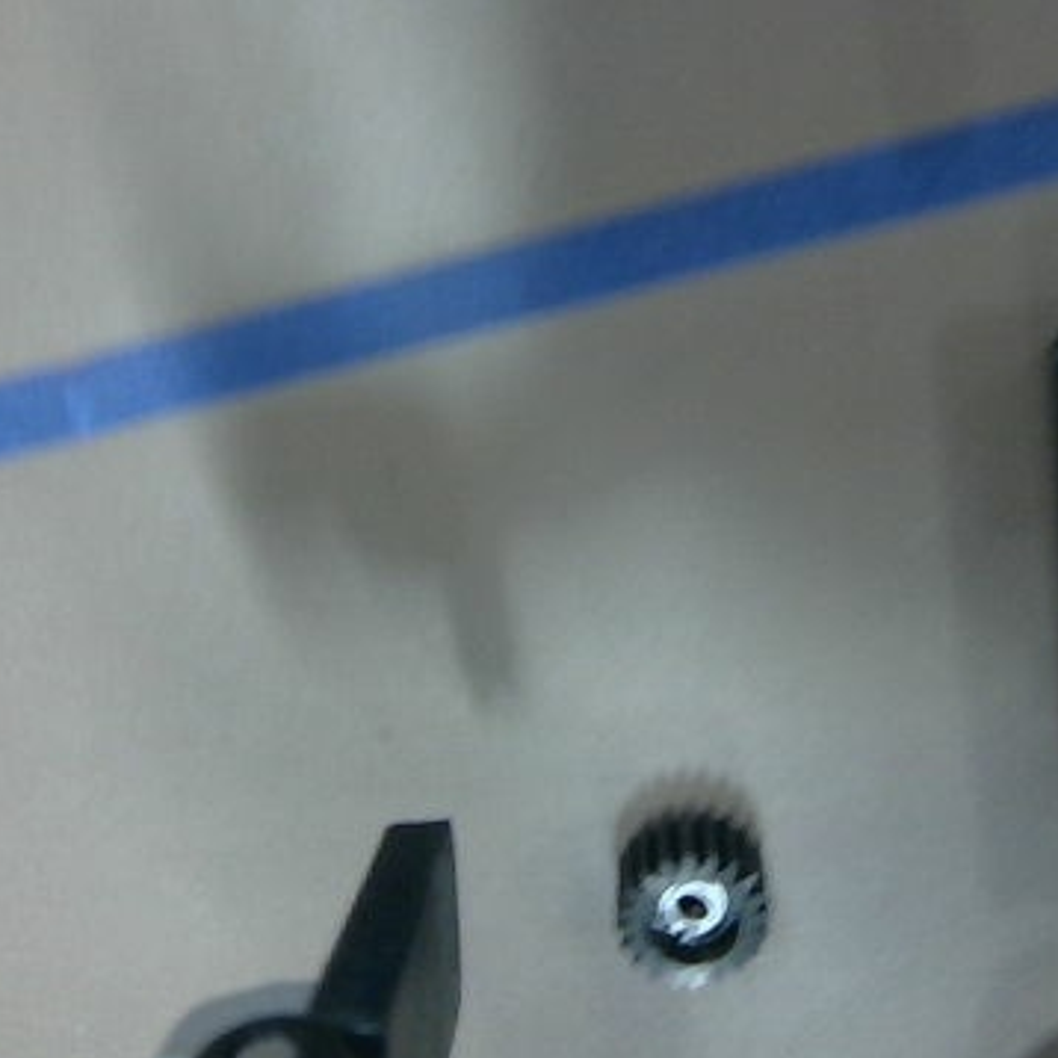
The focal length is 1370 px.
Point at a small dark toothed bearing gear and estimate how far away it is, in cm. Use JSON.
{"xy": [693, 885], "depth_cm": 21.7}
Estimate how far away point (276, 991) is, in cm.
22.6
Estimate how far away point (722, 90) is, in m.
0.19
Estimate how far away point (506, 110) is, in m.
0.19
